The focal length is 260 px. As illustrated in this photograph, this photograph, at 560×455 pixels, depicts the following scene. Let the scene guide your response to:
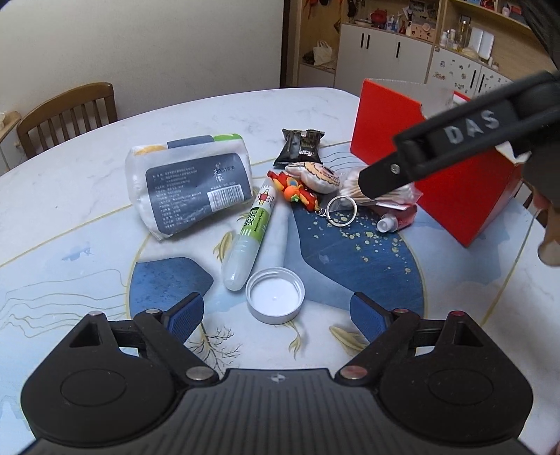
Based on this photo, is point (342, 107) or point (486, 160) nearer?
point (486, 160)

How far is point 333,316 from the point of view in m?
0.178

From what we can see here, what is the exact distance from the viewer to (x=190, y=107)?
0.452 meters

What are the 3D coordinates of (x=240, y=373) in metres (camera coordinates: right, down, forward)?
(-0.009, 0.036, 0.060)

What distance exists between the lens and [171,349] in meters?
0.069

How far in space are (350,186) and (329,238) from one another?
61mm

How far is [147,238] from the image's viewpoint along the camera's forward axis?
8.66 inches

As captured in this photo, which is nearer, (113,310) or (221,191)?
(113,310)

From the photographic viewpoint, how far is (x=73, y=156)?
13.10 inches

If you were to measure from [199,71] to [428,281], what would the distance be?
3.966 ft

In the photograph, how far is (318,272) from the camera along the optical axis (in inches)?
8.05

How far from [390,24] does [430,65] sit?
30.09 inches

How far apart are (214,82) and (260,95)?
743 millimetres

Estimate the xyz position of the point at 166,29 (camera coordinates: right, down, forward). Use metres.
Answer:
(-0.462, -0.846, 0.769)

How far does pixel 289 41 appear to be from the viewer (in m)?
2.493

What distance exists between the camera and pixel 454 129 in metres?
0.071

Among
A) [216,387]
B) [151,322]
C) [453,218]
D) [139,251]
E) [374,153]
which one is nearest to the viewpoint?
[216,387]

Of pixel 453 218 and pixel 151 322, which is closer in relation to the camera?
pixel 151 322

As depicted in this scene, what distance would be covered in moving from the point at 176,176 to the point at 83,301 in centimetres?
13.5

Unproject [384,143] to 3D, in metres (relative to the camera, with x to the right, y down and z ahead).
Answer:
(0.130, -0.108, 0.286)

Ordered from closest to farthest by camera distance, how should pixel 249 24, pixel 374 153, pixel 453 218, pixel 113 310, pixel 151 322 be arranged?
pixel 151 322 < pixel 113 310 < pixel 453 218 < pixel 374 153 < pixel 249 24

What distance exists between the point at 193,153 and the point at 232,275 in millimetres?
113

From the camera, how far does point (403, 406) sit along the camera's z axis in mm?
43
